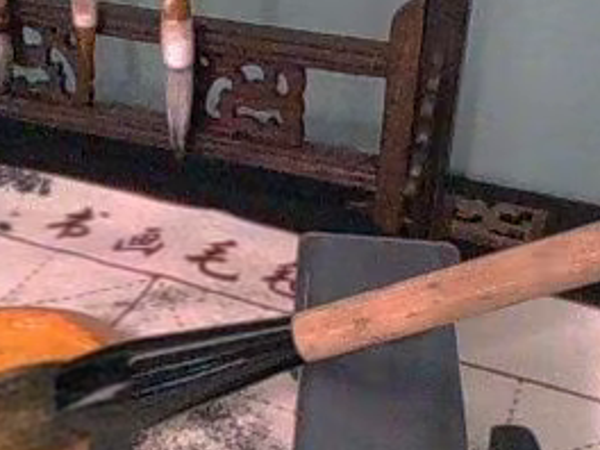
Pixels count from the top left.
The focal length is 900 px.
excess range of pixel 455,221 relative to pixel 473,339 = 7 cm
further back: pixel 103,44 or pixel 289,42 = Pixel 103,44
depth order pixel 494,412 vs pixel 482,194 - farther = Pixel 482,194
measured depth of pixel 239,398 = 32 cm
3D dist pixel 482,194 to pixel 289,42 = 16 cm
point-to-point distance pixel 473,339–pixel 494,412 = 4 cm
